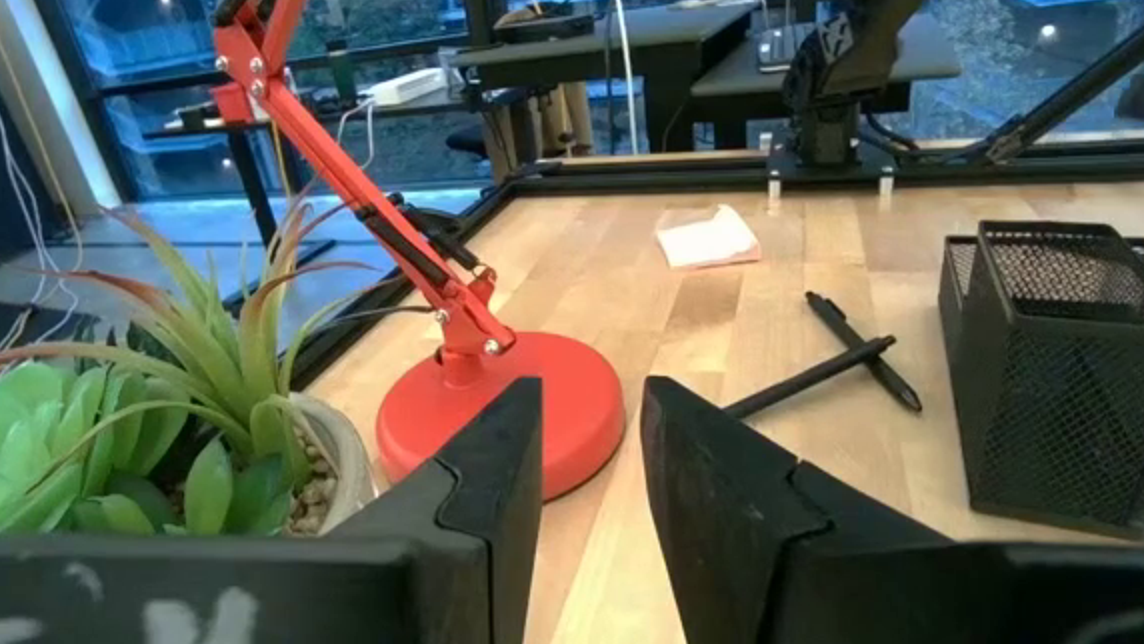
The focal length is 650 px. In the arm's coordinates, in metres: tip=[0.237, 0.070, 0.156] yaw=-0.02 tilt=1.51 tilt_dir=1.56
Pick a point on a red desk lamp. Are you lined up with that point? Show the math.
Red desk lamp: at (445, 397)
Where the gripper would land, going straight down: below the picture
Error right in the picture: about -0.078 m
Error up in the picture: about 0.238 m
Picture right, in the arm's axes = (cos(yaw), sin(yaw)) = (cos(-0.02), sin(-0.02)) = (1.000, -0.020)
Picture up, in the arm's axes = (-sin(yaw), cos(yaw)) = (0.020, 1.000)
Move = error right * picture right + error up * picture up = -0.078 * (1.000, -0.020) + 0.238 * (0.020, 1.000) = (-0.073, 0.240) m
Target = tip + move = (0.237, 0.070) + (-0.073, 0.240) = (0.164, 0.310) m
Length of the move = sqrt((-0.073)^2 + 0.240^2) = 0.251 m
Lined up (within 0.02 m)? 0.251 >= 0.02, so no
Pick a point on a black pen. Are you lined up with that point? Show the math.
Black pen: at (831, 313)
Where the gripper would land, going straight down: below the picture
Error right in the picture: about 0.186 m
Error up in the picture: about 0.320 m
Picture right, in the arm's axes = (cos(yaw), sin(yaw)) = (cos(-0.02), sin(-0.02)) = (1.000, -0.020)
Picture up, in the arm's axes = (-sin(yaw), cos(yaw)) = (0.020, 1.000)
Move = error right * picture right + error up * picture up = 0.186 * (1.000, -0.020) + 0.320 * (0.020, 1.000) = (0.192, 0.316) m
Target = tip + move = (0.237, 0.070) + (0.192, 0.316) = (0.429, 0.386) m
Length of the move = sqrt(0.192^2 + 0.316^2) = 0.370 m
Lined up (within 0.02 m)? 0.370 >= 0.02, so no
